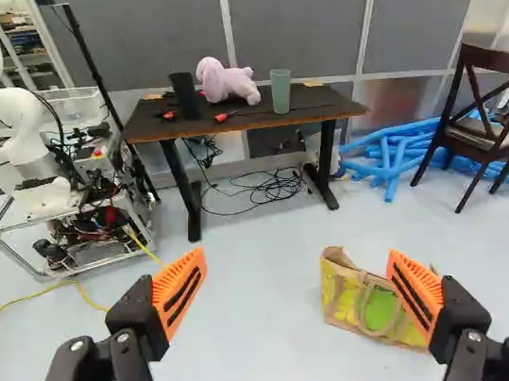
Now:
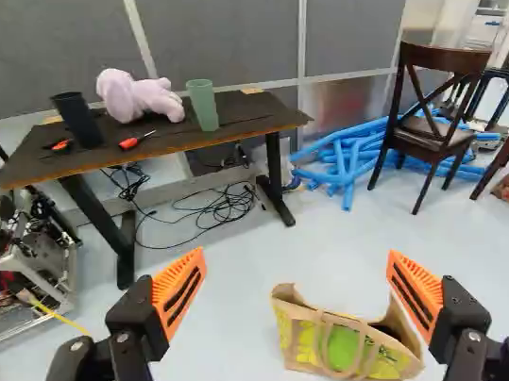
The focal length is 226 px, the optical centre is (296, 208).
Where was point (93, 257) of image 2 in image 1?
[168, 215]
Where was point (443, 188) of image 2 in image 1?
[491, 191]
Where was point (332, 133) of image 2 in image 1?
[380, 130]
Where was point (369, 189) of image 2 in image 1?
[412, 185]
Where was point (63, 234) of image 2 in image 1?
[148, 193]
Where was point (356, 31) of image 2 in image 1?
[417, 32]
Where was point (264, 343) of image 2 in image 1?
[307, 300]
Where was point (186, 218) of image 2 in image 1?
[242, 193]
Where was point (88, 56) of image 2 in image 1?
[188, 46]
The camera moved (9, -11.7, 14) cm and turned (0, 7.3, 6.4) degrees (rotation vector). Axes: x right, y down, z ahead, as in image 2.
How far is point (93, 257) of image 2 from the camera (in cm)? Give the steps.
Match in image 1: (168, 215)
Lens distortion: small
Corrected for the turn = (168, 215) rotated by (0, -7.3, -6.4) degrees = (129, 233)
Parallax in x = 129 − 93 = 36 px
Pixels from centre = 129 − 296 = -167 px
Depth = (focal length × move right − pixels from centre × move ahead) ÷ parallax = (226 × 9 − (-167) × 14) ÷ 36 = (2034 − (-2338)) ÷ 36 = 4372 ÷ 36 = 121.4 cm
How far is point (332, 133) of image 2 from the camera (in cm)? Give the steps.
Match in image 1: (380, 130)
Lens distortion: small
Corrected for the turn = (380, 130) rotated by (0, -7.3, -6.4) degrees = (340, 126)
Parallax in x = 340 − 332 = 8 px, too small to triangulate
Depth by eye ≈ 185.0 cm
